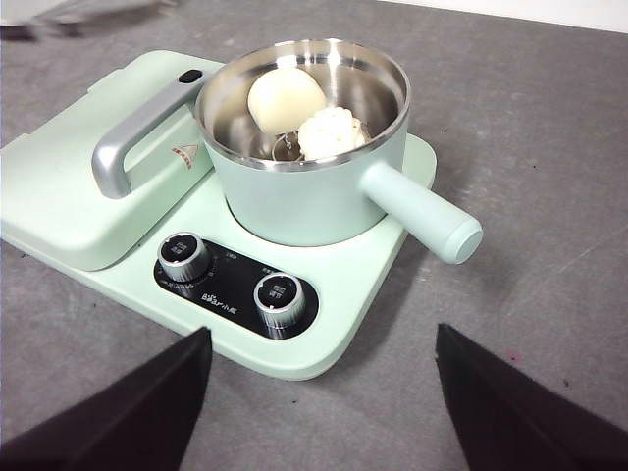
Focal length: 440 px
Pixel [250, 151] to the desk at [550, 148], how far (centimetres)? 31.9cm
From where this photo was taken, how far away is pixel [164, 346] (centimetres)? 35.6cm
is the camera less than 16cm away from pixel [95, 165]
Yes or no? no
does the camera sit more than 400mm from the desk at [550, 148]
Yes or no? yes
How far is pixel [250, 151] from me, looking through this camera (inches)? 14.6in
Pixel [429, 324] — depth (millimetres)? 352mm
